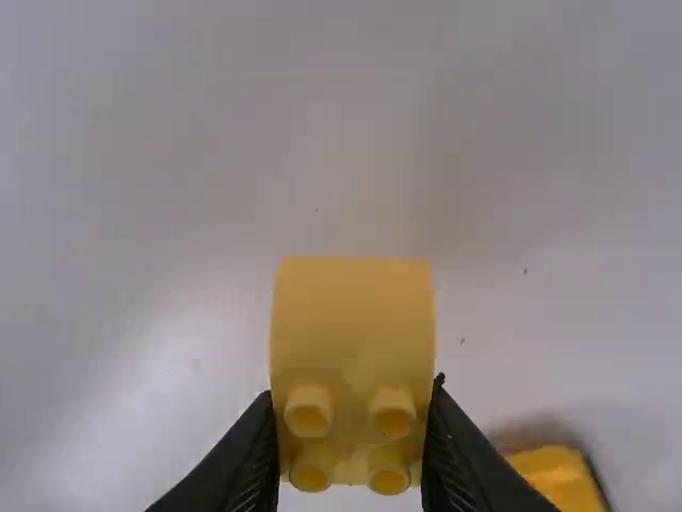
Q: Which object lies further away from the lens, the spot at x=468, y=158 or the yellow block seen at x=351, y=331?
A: spot at x=468, y=158
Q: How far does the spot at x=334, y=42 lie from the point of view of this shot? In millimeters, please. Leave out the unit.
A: 107
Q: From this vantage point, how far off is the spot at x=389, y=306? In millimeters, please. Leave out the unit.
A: 81
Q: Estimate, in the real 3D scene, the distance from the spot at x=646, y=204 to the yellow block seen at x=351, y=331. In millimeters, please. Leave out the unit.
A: 93
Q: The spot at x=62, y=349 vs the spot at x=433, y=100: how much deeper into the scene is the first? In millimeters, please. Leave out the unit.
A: 54
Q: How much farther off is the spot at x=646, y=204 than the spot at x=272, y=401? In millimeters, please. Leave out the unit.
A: 30
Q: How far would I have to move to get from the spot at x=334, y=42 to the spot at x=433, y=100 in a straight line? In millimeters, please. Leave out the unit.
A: 30
